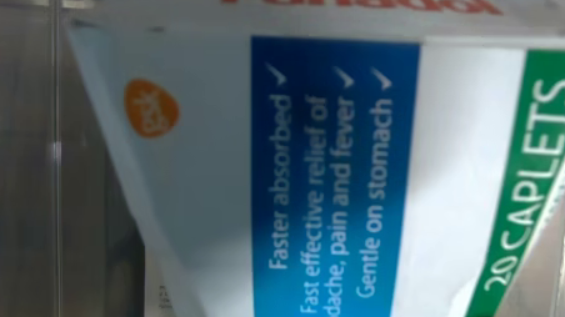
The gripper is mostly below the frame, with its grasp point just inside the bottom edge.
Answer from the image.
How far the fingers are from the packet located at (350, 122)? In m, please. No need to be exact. roughly 0.06 m
